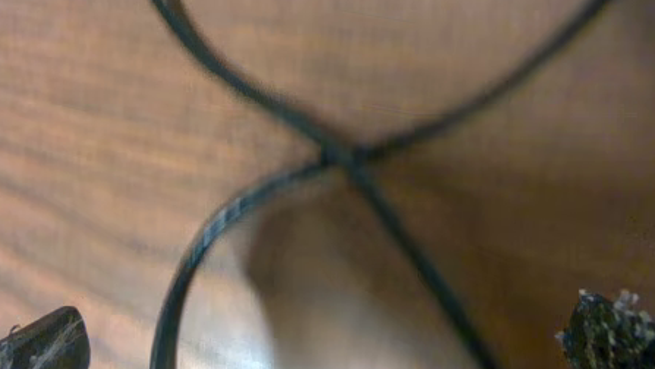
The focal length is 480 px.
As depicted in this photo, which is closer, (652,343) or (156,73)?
(652,343)

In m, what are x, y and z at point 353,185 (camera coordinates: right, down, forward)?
(0.007, 0.000, 0.135)

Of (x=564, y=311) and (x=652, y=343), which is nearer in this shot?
(x=652, y=343)

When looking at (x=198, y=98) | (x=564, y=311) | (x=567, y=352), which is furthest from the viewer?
(x=198, y=98)

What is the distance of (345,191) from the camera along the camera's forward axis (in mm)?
135

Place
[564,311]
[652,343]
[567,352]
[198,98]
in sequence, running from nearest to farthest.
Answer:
[652,343] → [567,352] → [564,311] → [198,98]

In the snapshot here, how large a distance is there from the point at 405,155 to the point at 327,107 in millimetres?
27

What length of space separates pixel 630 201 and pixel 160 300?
13.2 centimetres

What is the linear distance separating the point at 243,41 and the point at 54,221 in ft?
0.286

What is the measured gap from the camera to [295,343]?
0.433ft

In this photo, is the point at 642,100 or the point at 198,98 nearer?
the point at 642,100

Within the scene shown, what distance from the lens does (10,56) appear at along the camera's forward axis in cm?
17.3

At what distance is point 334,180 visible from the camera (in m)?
0.137

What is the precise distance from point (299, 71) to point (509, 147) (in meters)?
0.064

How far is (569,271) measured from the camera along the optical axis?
119mm

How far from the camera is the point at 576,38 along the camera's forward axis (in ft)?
0.418

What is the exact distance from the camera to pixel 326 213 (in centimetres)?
13.6

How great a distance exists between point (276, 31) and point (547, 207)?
94 millimetres

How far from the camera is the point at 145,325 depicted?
0.143 metres

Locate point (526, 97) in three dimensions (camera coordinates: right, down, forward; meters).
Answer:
(0.053, -0.023, 0.128)

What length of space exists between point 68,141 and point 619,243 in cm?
16.9

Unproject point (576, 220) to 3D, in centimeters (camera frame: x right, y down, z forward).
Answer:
(6.2, 0.9, 12.0)

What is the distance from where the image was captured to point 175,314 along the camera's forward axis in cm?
14.1
